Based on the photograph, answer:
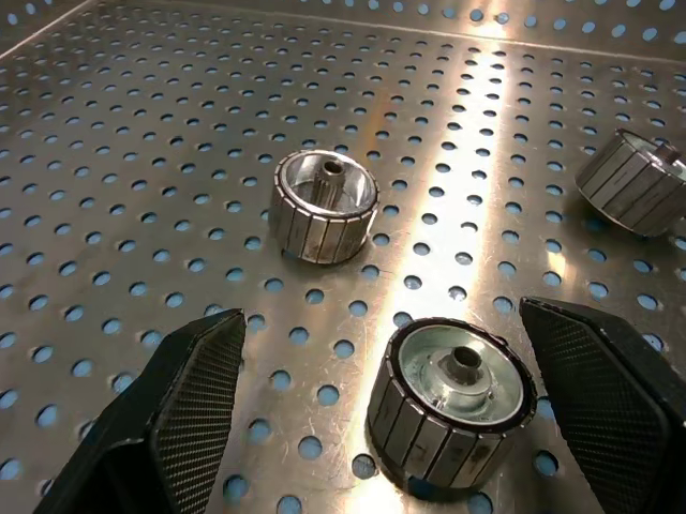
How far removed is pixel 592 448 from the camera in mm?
76

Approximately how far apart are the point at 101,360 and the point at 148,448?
8.9cm

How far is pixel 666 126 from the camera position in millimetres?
213

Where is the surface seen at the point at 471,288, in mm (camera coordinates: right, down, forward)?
(45, 10, 149)

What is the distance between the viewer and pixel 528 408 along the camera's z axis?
0.097 meters

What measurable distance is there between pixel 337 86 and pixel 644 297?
173mm

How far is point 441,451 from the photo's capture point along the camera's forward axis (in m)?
0.095

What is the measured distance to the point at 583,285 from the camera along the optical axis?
5.92 inches

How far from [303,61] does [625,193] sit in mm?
179

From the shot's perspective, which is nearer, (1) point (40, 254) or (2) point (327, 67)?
(1) point (40, 254)

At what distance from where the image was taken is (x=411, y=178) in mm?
183

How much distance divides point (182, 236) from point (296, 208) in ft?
0.182

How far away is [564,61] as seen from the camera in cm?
25.0

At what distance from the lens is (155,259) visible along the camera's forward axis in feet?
0.523

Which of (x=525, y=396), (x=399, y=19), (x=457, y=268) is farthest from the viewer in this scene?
(x=399, y=19)

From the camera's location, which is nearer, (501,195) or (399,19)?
(501,195)

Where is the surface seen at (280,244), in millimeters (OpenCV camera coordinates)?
(-23, -6, 160)

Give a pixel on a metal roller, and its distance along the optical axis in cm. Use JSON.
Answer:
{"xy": [453, 402], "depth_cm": 9.6}
